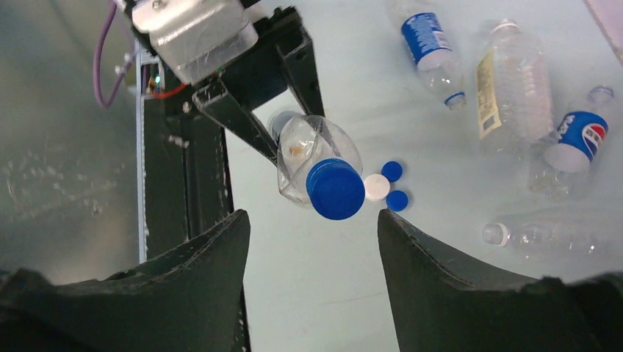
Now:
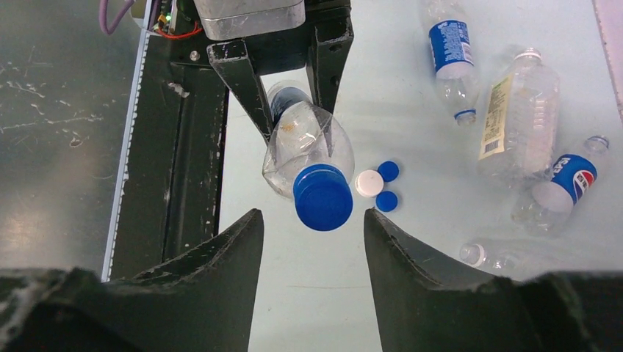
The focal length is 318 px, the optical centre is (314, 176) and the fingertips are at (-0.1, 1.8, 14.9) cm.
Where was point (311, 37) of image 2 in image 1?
[277, 56]
